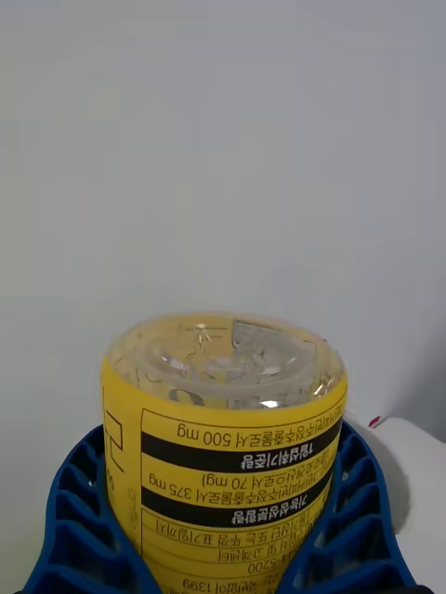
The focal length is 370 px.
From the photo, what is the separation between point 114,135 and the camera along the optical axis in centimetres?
27.0

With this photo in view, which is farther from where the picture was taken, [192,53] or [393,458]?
[393,458]

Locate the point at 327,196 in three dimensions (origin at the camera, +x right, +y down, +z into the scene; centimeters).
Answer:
(11.9, -11.6, 41.0)

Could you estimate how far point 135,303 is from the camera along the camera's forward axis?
0.32 metres

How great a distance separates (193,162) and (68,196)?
0.11m

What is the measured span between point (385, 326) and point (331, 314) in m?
0.14

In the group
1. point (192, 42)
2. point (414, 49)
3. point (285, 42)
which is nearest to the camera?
point (192, 42)

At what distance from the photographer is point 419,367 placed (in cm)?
69.1

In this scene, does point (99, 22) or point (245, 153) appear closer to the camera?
point (99, 22)

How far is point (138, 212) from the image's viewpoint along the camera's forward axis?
0.29 metres

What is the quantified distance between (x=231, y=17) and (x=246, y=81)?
0.05 metres

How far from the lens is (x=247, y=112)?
32.3 cm

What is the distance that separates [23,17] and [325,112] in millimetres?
274

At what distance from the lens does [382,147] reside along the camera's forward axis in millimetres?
439

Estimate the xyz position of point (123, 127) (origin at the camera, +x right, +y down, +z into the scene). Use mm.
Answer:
(-74, -128, 272)

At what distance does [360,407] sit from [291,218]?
0.39 meters

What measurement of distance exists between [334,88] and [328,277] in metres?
0.21

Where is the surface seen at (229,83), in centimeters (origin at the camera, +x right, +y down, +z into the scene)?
(0.7, -18.3, 30.7)

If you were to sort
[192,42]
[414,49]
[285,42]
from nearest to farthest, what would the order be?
[192,42], [285,42], [414,49]

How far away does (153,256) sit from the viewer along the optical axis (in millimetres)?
312

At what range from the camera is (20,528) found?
32.6 cm

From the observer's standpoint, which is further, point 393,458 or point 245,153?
point 393,458

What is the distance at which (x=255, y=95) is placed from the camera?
32.3 centimetres
